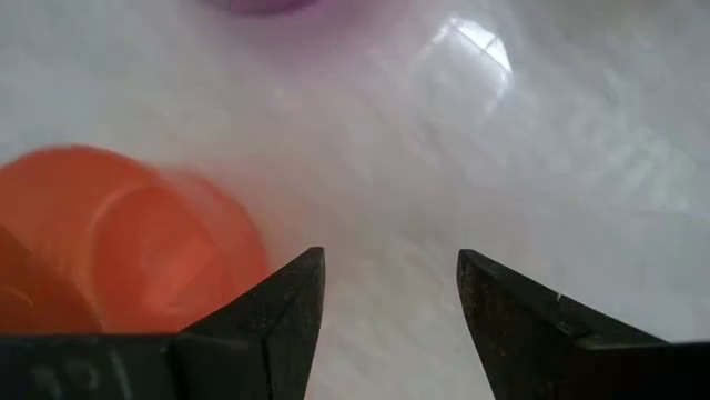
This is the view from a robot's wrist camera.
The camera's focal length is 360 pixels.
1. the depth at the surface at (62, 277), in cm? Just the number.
18.2
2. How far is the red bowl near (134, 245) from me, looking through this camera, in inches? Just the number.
7.0
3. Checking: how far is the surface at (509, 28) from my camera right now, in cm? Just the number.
13.8
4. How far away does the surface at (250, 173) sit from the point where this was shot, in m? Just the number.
0.166
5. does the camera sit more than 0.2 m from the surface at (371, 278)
no
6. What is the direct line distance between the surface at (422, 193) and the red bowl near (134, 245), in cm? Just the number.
14.4
